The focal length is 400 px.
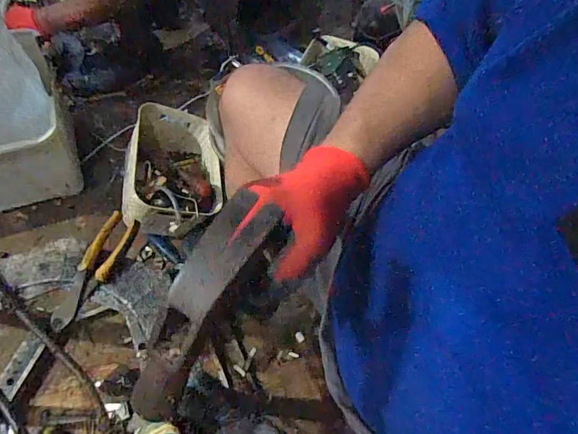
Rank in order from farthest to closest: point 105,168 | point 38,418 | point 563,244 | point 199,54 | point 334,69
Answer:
1. point 199,54
2. point 334,69
3. point 105,168
4. point 38,418
5. point 563,244

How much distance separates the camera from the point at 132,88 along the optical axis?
119.6 centimetres

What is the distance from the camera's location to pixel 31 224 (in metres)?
0.963

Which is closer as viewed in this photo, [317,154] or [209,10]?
[317,154]

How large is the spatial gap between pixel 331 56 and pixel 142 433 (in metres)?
1.057

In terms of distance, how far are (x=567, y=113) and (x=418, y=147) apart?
0.119m

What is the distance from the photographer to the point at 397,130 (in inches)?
14.27

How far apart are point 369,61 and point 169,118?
0.587m

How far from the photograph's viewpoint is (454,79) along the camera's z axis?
36.9 centimetres

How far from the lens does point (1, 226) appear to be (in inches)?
37.03

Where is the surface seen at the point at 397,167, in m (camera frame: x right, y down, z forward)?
(0.097, -0.045, 0.360)

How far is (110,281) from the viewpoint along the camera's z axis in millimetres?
552

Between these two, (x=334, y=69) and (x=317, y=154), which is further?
(x=334, y=69)

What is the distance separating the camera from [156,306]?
1.771 ft

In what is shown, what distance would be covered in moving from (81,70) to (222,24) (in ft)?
1.411

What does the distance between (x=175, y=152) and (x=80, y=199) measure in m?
0.265

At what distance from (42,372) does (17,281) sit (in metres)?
0.362

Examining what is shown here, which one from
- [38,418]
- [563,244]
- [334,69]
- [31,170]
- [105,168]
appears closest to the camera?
[563,244]

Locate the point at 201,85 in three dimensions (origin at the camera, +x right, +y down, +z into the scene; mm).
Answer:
(-272, -409, 1240)

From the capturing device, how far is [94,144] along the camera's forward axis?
1.017m

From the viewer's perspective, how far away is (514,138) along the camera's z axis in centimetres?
35.2

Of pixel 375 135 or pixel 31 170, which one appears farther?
pixel 31 170

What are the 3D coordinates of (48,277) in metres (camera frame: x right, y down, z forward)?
(-0.337, 0.085, 0.555)
